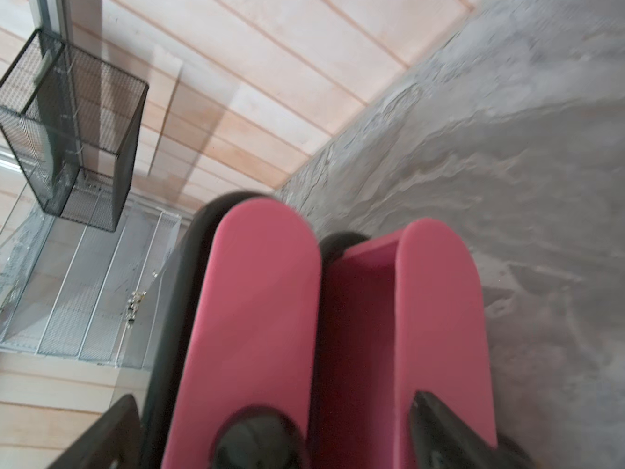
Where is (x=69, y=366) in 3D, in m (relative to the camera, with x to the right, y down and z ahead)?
(-0.527, 0.265, 0.623)

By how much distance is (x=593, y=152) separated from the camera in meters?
0.189

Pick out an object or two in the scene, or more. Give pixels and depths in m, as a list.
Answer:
- pink drawer [251, 321]: 0.118 m
- black knob [258, 452]: 0.088 m

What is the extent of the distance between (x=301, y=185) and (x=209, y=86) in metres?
0.200

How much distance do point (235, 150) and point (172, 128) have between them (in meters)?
0.117

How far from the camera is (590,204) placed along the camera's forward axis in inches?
7.19

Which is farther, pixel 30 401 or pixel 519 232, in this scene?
pixel 30 401

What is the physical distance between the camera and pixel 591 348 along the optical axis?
6.52 inches

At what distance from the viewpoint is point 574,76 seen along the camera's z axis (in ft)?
0.684

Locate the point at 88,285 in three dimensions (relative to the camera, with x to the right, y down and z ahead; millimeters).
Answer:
(-468, 98, 603)

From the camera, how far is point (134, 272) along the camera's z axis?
2.161ft

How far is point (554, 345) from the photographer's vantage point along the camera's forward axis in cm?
17.7

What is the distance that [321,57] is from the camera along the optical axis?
1.322ft

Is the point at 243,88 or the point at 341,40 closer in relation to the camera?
the point at 341,40

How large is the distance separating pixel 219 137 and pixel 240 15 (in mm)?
224

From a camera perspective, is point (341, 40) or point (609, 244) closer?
point (609, 244)

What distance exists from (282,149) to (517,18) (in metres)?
0.373

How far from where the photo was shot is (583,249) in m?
0.180
